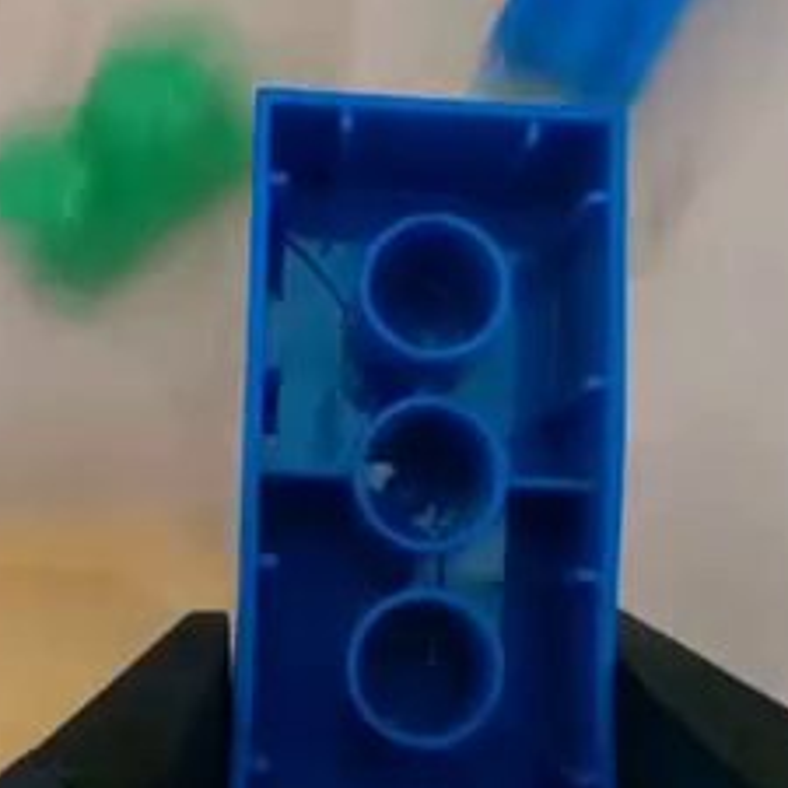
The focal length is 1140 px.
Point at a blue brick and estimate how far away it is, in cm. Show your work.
Position in the image: (429, 474)
Edges: (244, 479), (619, 495)
Size in the image = √((619 - 244)² + (495 - 479)²) = 375 px
Actual size ≈ 3.0 cm
Depth = focal length · actual size / size in the image = 1140 · 3.0 / 375 = 9.1 cm
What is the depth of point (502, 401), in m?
0.099
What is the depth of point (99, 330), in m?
0.269
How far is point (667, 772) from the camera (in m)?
0.079
